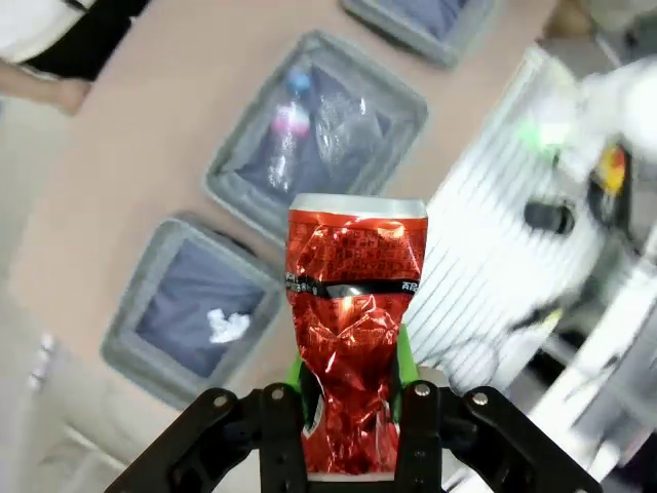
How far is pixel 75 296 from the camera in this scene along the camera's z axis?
57.7 centimetres

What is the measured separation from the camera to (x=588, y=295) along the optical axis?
793 millimetres

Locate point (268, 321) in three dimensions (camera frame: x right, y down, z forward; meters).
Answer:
(-0.105, 0.114, 0.600)

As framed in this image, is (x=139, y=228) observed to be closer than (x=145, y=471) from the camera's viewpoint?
No

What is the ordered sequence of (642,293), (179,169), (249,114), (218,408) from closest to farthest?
(218,408) → (249,114) → (179,169) → (642,293)

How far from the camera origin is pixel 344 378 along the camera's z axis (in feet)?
0.410

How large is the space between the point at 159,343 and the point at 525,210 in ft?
2.630

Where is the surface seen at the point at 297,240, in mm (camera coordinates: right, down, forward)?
(-11, -4, 121)

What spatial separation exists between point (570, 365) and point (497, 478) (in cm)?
86.1

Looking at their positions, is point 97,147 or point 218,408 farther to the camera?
point 97,147

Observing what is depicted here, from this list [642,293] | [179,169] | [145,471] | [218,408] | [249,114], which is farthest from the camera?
[642,293]

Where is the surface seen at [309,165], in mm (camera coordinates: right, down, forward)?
(-34, -129, 544)

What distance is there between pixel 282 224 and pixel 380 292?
45.8cm

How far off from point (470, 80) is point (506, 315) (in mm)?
531

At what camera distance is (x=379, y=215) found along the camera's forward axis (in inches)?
4.63

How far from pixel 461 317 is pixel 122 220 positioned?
70.9 cm

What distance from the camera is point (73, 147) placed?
0.527 metres

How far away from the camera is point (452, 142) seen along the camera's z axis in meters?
0.580

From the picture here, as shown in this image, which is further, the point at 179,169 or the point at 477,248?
the point at 477,248

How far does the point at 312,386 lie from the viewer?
12.5 cm

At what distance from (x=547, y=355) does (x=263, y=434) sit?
3.118ft

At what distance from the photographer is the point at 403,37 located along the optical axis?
1.671ft

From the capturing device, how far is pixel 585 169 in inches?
28.32
